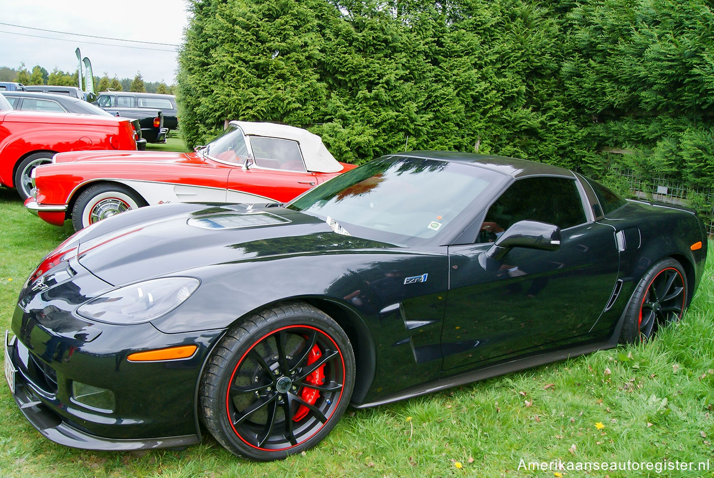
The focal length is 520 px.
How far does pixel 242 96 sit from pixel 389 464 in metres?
7.12

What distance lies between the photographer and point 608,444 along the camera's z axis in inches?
99.1

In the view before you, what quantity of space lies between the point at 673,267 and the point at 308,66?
21.1ft

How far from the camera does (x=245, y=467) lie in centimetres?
217

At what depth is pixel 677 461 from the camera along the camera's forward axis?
2.41 metres

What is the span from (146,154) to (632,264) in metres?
4.88

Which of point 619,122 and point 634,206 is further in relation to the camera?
point 619,122

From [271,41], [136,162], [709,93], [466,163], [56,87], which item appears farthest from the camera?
[56,87]

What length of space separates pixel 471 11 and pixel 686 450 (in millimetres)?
8268

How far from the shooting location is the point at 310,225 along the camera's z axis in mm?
2764

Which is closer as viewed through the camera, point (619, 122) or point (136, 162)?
point (136, 162)

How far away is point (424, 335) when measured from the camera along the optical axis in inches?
98.0

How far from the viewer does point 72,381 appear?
6.45 ft

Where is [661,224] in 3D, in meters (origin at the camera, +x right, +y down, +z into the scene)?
(2.04, -0.10, 3.48)

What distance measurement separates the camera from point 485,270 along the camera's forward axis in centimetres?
264

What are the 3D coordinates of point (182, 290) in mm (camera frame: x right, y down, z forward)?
(-689, 202, 2051)

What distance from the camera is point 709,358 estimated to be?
334 cm

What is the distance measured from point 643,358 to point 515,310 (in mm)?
1114

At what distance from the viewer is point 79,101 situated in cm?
978

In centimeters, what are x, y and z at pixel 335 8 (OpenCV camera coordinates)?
(-35, -373, 844)

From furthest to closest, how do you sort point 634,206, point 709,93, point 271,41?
1. point 271,41
2. point 709,93
3. point 634,206

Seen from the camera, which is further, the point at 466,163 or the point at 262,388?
the point at 466,163

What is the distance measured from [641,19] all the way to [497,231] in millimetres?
6906
